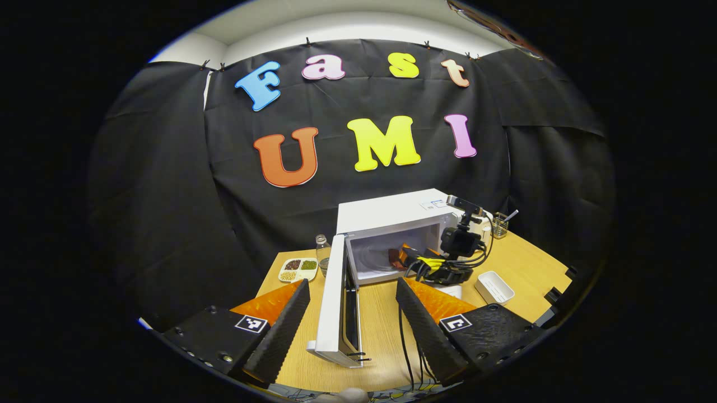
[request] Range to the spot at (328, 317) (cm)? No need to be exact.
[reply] Estimated at 19 cm.
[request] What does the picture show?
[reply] A fisheye view of a gripper facing a wooden table with an open white microwave-like box, small containers and another device, in front of a black curtain with colorful letters.
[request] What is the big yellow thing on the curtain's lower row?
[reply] A letter M.
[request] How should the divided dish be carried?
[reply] Keep it level to avoid spills.
